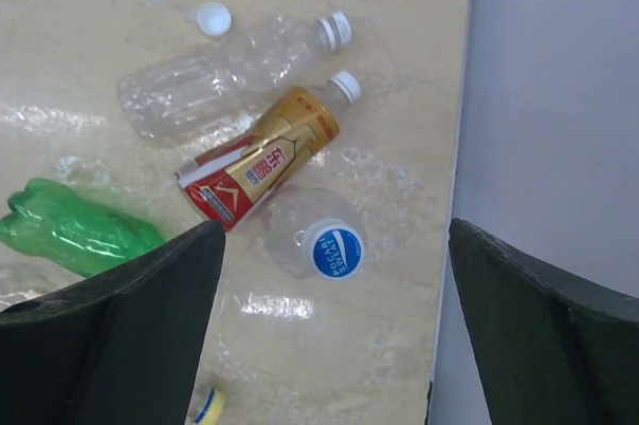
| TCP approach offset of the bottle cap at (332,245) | 2.5 centimeters |
